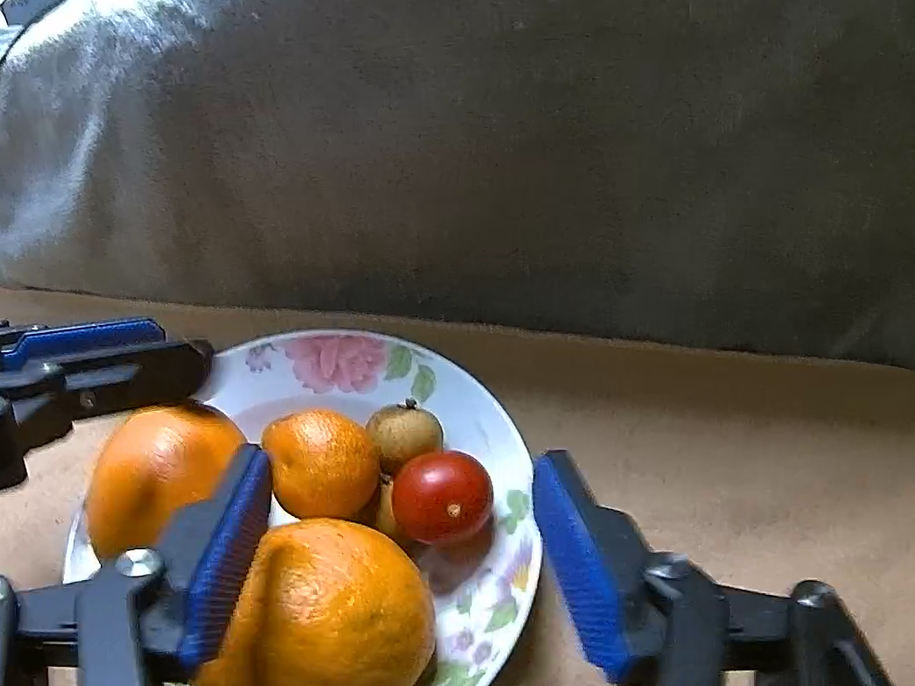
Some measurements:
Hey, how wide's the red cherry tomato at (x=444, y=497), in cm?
3.0 centimeters
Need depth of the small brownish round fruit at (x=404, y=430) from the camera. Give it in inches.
7.1 inches
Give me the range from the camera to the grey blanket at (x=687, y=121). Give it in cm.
14.5 centimeters
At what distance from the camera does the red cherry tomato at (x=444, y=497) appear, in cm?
15.0 centimeters
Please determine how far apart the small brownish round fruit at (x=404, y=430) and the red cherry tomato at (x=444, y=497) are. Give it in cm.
3.4 centimeters
